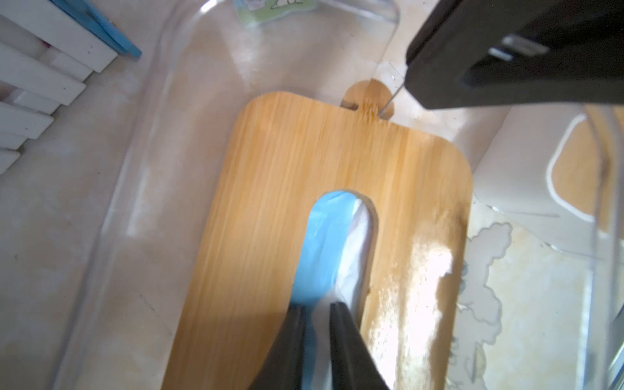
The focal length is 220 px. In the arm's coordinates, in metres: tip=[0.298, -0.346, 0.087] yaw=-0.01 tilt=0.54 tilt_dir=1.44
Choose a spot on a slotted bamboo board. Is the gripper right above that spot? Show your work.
Slotted bamboo board: pixel (306, 148)
Going straight down, the gripper lands at: (315, 316)
Offset right in the image ~ -0.005 m
Offset up in the image ~ 0.069 m
Image right, in the arm's axes = (cos(yaw), sin(yaw)) = (cos(-0.01), sin(-0.01)) = (1.000, -0.010)
Image up, in the arm's axes = (-sin(yaw), cos(yaw)) = (0.010, 1.000)
Move = offset right * image right + offset up * image up = -0.005 * (1.000, -0.010) + 0.069 * (0.010, 1.000) = (-0.004, 0.069) m
Goal = tip + move = (0.298, -0.346) + (-0.004, 0.069) = (0.294, -0.277) m
Distance to move = sqrt((-0.004)**2 + 0.069**2) = 0.069 m
Lined up (within 0.02 m)? 0.069 >= 0.02, so no
